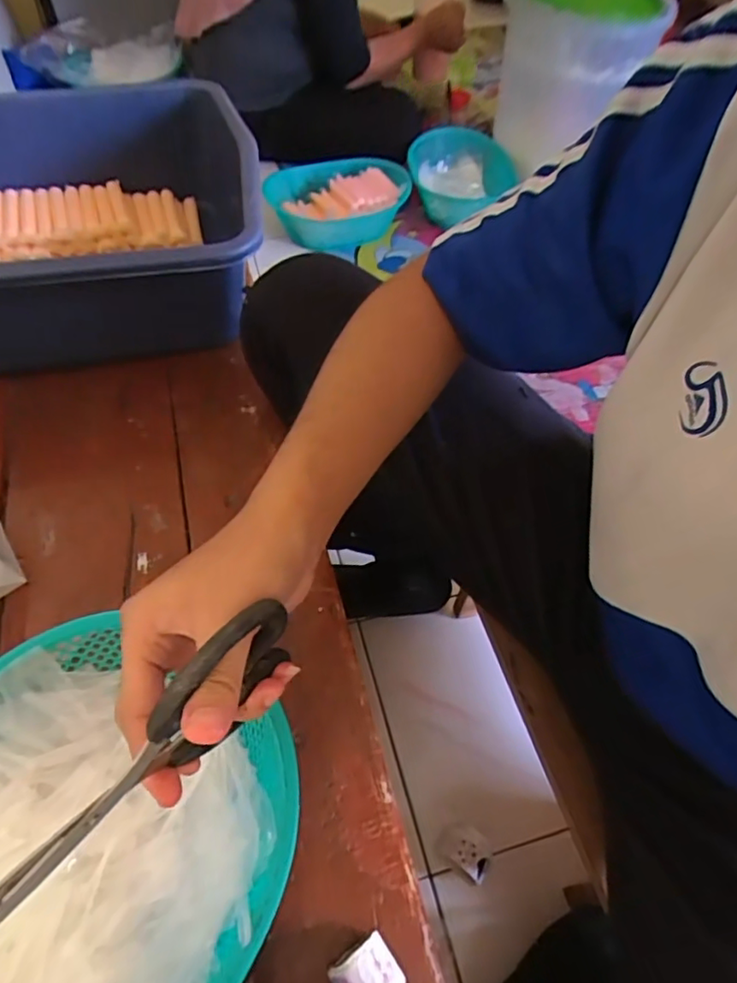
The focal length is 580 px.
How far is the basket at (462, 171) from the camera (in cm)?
137.4
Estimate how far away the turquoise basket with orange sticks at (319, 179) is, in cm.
128.7
